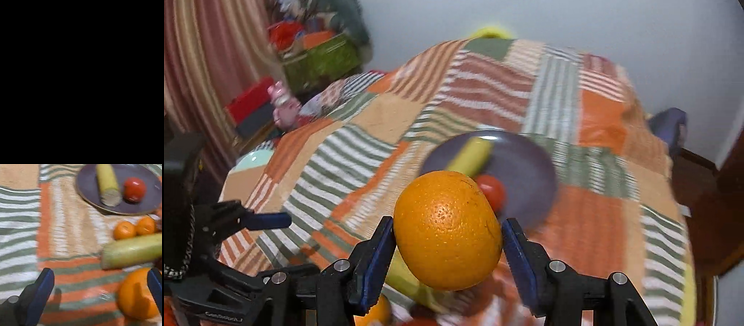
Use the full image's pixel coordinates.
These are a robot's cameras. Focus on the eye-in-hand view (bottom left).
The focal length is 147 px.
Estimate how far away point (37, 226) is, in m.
0.23
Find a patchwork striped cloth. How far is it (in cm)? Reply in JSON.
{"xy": [5, 211], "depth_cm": 22.9}
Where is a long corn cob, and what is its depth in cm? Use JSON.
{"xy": [140, 249], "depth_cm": 18.5}
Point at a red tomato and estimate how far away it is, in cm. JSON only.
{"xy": [134, 189], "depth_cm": 26.1}
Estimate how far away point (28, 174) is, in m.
0.31
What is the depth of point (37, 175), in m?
0.31
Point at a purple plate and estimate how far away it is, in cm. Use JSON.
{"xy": [151, 188], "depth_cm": 30.8}
